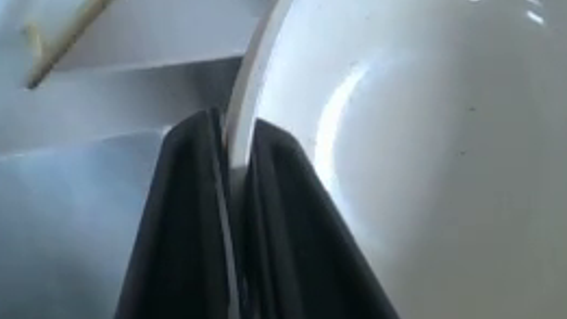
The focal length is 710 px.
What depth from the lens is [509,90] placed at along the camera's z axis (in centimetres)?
18.8

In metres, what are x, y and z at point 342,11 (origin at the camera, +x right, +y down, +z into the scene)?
(0.012, -0.032, 0.157)

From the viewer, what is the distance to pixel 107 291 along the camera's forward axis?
98.5cm

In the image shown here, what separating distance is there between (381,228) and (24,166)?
853 millimetres

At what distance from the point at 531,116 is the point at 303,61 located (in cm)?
7.0

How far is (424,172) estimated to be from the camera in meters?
0.183

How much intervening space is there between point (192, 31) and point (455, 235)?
49.6 centimetres

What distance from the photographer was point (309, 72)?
159 mm

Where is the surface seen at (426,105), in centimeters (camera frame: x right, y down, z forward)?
(3.4, -1.3, 18.2)

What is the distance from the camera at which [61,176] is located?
969mm

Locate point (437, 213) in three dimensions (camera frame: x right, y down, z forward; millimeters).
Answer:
(38, 14, 186)

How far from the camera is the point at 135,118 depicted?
2.963ft

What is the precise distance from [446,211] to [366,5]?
58mm

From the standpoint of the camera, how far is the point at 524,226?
0.191 metres

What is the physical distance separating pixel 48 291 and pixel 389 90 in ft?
2.793

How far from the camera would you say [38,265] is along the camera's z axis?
92.6 centimetres

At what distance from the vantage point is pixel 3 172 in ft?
3.004

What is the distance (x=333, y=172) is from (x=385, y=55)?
3.1 cm
